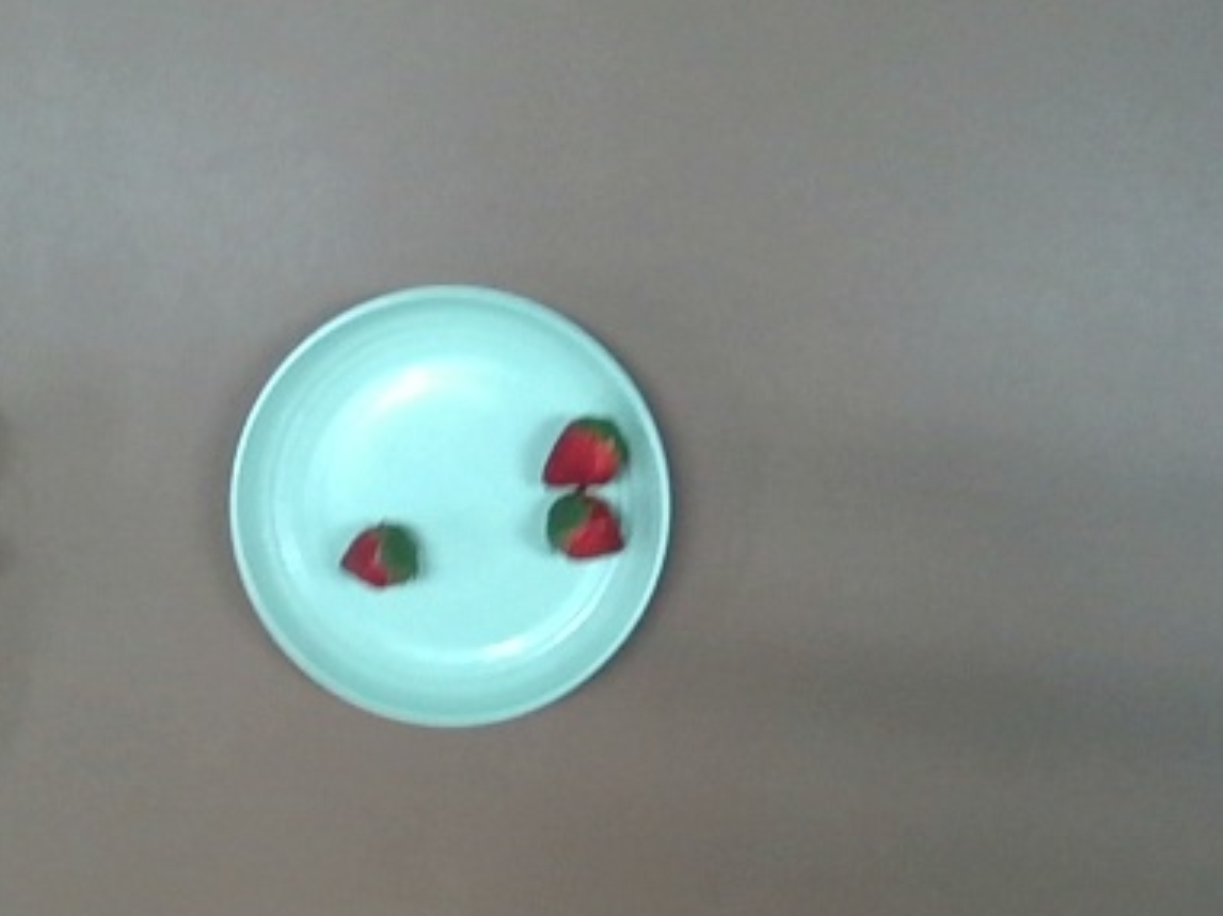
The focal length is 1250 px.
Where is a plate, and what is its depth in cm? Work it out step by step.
Pixel: (440, 645)
Endpoints: (228, 506), (673, 506)
Span in the image = 673 - 228 = 445 px
Physical span ~ 20.0 cm
Distance from the camera = focal length * physical span / span in the image = 1250 * 20.0 / 445 = 56.2 cm
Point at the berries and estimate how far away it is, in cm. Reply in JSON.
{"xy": [382, 558], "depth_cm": 55.6}
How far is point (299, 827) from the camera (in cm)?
62.5
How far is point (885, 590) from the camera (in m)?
0.579
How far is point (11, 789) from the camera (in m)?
0.631
